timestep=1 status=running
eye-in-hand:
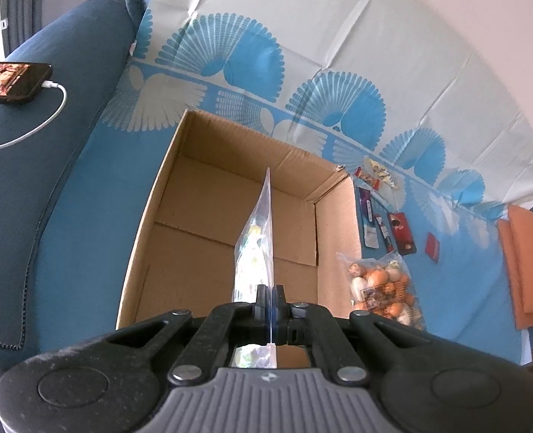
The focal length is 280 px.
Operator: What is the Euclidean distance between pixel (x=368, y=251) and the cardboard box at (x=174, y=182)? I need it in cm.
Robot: 41.5 centimetres
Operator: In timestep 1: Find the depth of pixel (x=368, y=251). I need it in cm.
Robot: 57.3 centimetres
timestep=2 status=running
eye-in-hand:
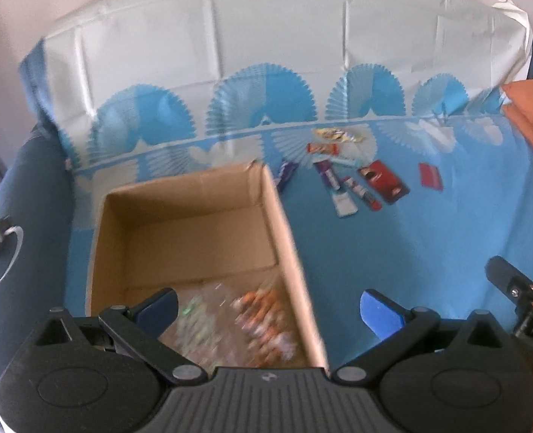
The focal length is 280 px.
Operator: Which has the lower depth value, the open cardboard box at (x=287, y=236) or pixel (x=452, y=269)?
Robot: The open cardboard box at (x=287, y=236)
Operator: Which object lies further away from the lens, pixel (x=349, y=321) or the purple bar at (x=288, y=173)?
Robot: The purple bar at (x=288, y=173)
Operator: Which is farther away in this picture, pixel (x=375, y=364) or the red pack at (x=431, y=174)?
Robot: The red pack at (x=431, y=174)
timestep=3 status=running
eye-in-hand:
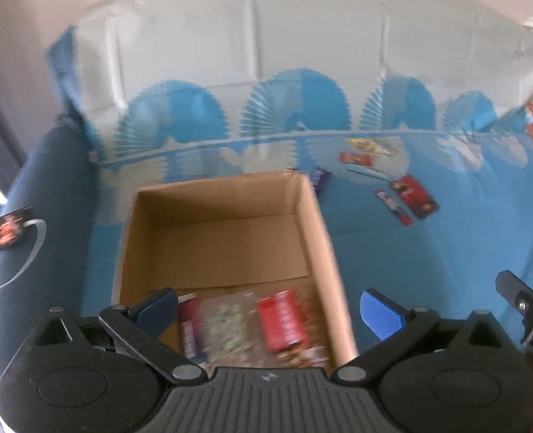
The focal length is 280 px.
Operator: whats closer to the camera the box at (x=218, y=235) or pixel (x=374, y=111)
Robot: The box at (x=218, y=235)
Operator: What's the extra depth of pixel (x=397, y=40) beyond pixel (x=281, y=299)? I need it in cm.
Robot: 16.6 centimetres
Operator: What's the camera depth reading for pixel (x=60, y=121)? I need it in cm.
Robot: 55.9 centimetres
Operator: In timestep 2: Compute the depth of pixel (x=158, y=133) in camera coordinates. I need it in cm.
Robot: 60.2 centimetres
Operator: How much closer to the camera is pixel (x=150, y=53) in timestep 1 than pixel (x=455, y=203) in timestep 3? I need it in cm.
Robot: 8.3 centimetres
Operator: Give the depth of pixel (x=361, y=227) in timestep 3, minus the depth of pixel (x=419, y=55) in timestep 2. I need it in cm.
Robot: -10.2 centimetres
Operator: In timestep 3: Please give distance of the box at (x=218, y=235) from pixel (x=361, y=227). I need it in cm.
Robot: 27.4 centimetres
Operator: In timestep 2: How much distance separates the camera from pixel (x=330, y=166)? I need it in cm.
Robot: 61.9 centimetres
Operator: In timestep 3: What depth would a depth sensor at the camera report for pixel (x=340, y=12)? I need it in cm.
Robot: 50.0 centimetres
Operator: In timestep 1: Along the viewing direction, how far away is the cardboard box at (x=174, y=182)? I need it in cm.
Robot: 41.6 centimetres
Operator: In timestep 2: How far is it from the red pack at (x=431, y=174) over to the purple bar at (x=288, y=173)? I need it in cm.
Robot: 35.9 centimetres
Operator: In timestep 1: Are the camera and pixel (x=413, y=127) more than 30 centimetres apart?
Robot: Yep
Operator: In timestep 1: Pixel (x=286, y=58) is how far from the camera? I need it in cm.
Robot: 53.1 centimetres
